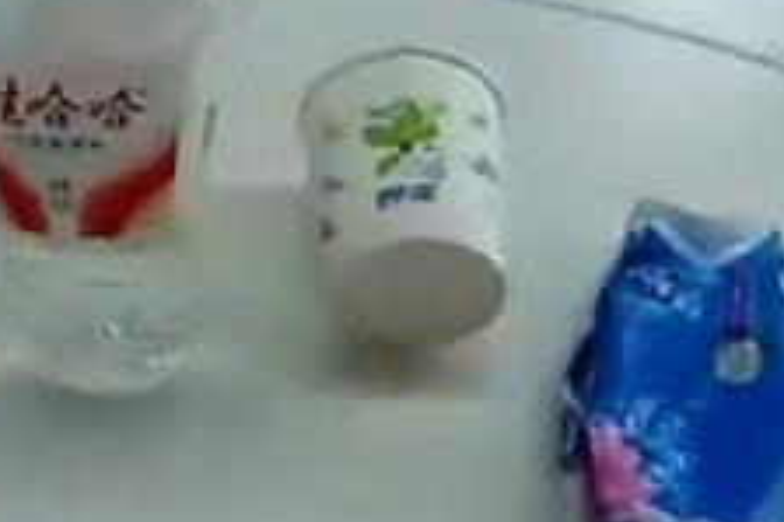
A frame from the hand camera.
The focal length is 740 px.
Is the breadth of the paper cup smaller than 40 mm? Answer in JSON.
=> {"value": false}
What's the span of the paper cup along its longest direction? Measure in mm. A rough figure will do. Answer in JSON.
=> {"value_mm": 94}
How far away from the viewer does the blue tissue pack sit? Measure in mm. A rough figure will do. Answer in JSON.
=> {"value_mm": 233}
